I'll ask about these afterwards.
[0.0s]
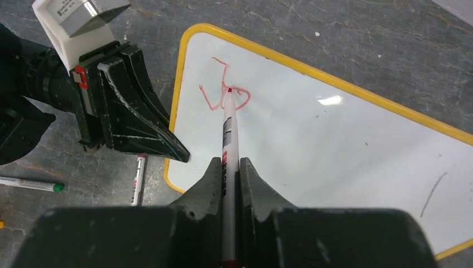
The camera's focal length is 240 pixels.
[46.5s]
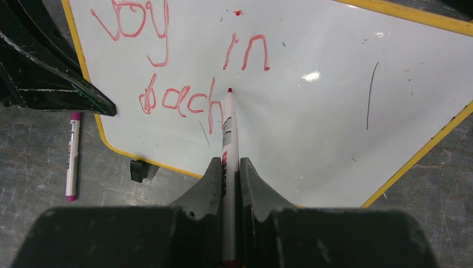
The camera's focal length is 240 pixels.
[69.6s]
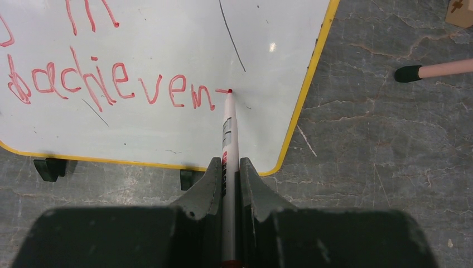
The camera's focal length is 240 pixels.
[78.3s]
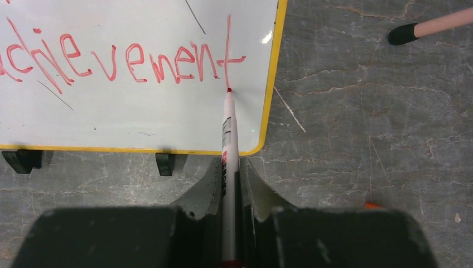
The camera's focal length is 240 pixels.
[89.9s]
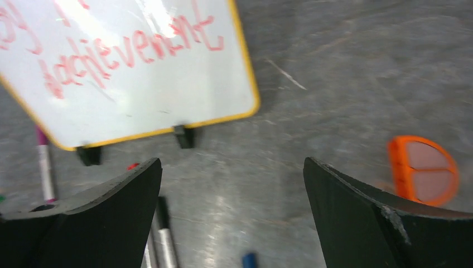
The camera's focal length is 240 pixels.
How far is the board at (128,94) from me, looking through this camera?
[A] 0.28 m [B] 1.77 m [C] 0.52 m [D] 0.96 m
A
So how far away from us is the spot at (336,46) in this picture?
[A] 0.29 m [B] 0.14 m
A
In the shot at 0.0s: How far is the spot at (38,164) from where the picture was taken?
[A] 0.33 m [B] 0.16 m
A
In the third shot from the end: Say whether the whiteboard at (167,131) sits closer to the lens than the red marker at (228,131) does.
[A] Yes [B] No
B
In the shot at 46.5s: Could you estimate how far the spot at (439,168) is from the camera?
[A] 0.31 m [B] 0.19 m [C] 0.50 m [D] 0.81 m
A
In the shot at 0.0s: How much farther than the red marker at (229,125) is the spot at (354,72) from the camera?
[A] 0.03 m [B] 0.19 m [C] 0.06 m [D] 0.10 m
B
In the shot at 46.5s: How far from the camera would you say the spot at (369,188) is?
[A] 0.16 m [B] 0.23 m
B
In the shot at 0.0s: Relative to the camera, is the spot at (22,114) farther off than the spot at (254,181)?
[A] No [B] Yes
B
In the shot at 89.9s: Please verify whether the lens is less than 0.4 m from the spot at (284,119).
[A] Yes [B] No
A
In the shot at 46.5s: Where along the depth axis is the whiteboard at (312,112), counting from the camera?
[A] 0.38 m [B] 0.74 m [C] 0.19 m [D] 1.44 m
C
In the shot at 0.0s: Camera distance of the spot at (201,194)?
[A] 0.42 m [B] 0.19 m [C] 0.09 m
C
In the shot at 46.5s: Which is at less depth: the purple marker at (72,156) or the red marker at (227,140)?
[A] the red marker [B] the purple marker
A
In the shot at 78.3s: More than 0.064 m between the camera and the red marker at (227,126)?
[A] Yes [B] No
A
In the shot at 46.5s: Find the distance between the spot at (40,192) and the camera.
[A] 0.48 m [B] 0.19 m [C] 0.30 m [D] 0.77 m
C
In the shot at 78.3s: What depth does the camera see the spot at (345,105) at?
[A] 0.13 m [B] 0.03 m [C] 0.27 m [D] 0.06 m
C
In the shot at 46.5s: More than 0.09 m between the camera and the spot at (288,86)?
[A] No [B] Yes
B
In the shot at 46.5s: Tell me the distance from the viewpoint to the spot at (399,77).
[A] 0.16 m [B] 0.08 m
A
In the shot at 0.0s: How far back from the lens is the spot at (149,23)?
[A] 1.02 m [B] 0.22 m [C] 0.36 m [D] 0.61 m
C
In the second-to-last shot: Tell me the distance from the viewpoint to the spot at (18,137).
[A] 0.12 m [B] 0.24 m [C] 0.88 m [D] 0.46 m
B
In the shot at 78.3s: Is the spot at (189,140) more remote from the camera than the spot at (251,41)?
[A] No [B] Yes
B
